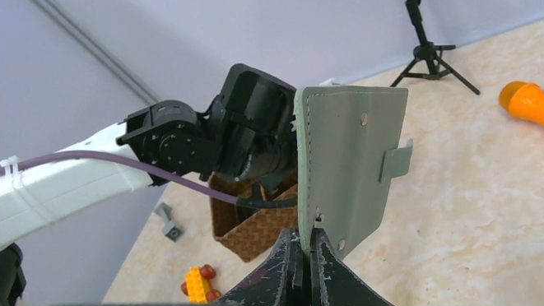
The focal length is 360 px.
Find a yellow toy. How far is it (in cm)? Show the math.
Position in the image: (197, 284)
Endpoints: (181, 288), (211, 282)
Size in the image = √((211 - 181)² + (288 - 282)²) = 31 px
True size ≈ 5.7 cm
Depth = focal length × true size / size in the image = 360 × 5.7 / 31 = 66.2 cm
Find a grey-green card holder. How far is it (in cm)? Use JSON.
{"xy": [349, 161], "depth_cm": 16.0}
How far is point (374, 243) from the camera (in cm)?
50.8
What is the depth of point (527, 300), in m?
0.366
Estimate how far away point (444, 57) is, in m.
0.683
